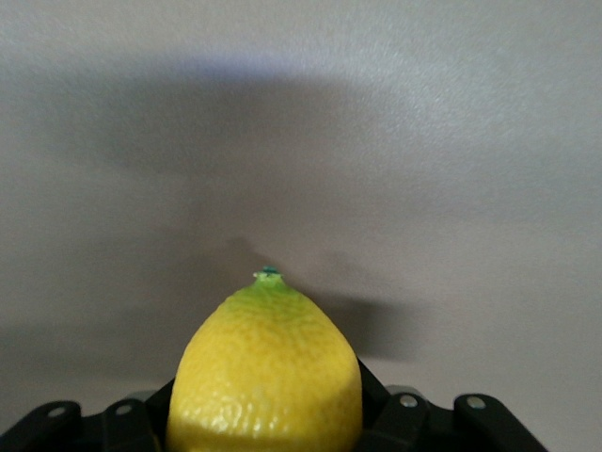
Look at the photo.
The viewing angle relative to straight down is 18 degrees.
